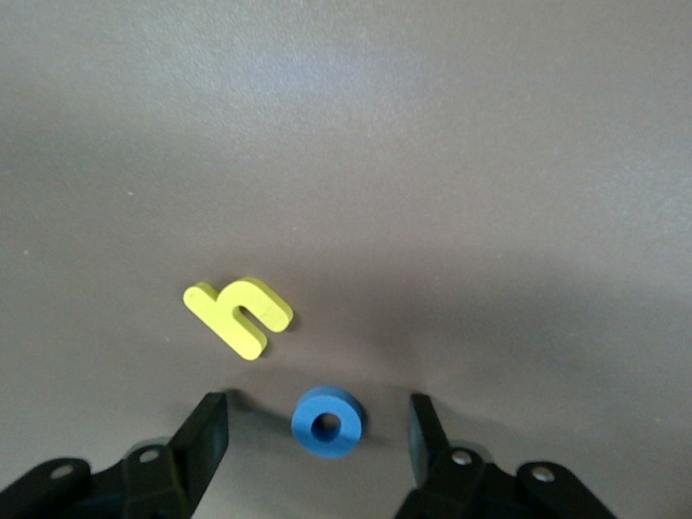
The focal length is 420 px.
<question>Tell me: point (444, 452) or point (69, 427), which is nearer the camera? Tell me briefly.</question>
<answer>Closer: point (444, 452)</answer>
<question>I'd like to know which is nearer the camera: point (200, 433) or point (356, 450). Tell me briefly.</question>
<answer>Looks like point (200, 433).</answer>
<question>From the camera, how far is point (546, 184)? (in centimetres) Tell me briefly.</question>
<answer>Point (546, 184) sits about 13.6 centimetres away.</answer>
